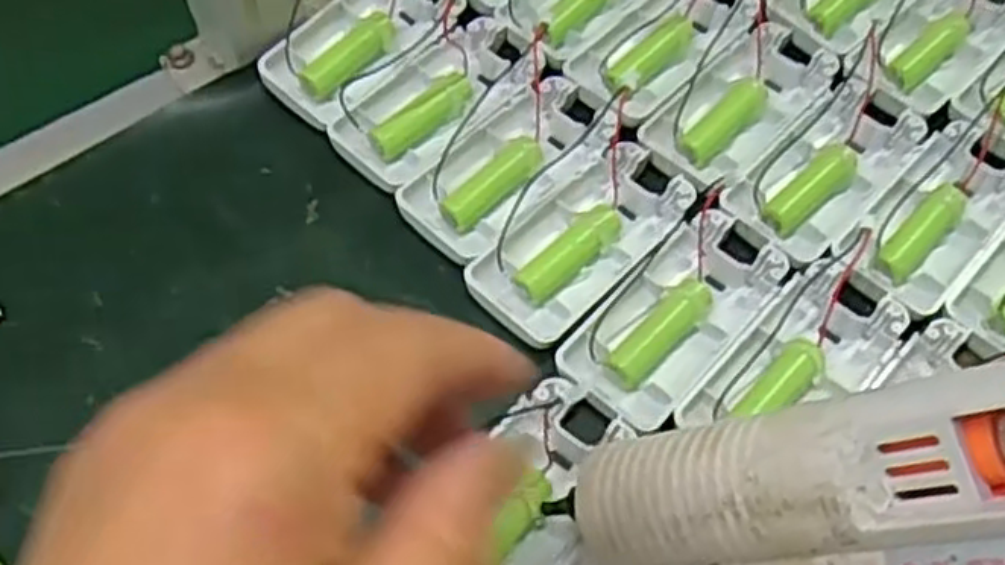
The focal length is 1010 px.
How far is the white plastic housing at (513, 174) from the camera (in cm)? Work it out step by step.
Endpoints: (406, 222), (576, 90)
Real size: about 8.7 cm
Size in the image = sqrt((576 - 406)^2 + (222 - 90)^2) = 215 px
Depth = focal length * real size / size in the image = 1010 * 8.7 / 215 = 40.9 cm
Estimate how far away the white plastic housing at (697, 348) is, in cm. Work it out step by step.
Endpoints: (775, 247), (612, 418)
Real size: about 8.8 cm
Size in the image = sqrt((775 - 612)^2 + (418 - 247)^2) = 236 px
Depth = focal length * real size / size in the image = 1010 * 8.8 / 236 = 37.7 cm
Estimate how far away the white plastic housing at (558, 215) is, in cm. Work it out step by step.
Endpoints: (514, 334), (682, 175)
Real size: about 8.9 cm
Size in the image = sqrt((682 - 514)^2 + (334 - 175)^2) = 231 px
Depth = focal length * real size / size in the image = 1010 * 8.9 / 231 = 38.9 cm
